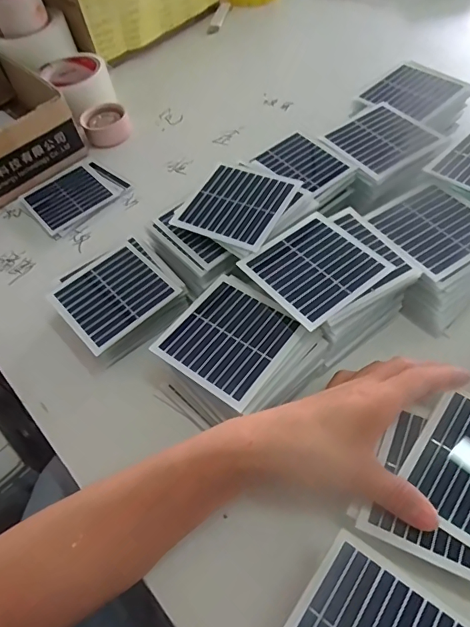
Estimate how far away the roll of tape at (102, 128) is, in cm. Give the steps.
Opposite edges: (85, 136), (128, 117)
Real size ≈ 6.1 cm
Size in the image = √((128 - 85)² + (136 - 117)²) = 47 px
Focal length ≈ 460 px
Distance from the camera = focal length × real size / size in the image = 460 × 6.1 / 47 = 59.7 cm
